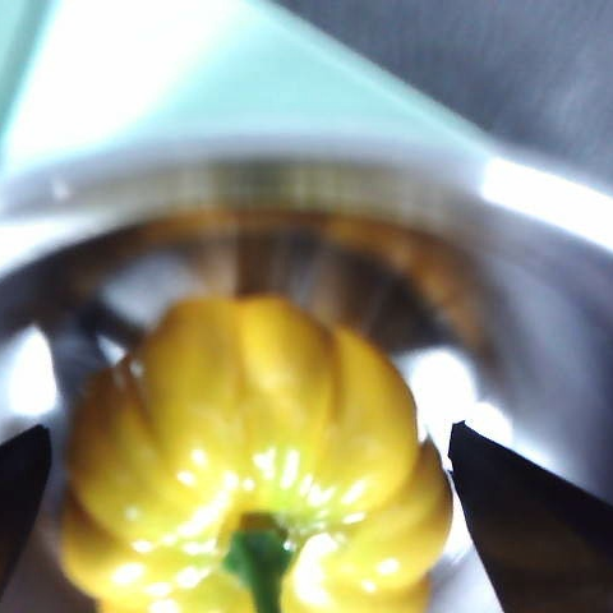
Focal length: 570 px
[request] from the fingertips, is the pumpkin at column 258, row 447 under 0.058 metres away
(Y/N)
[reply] Y
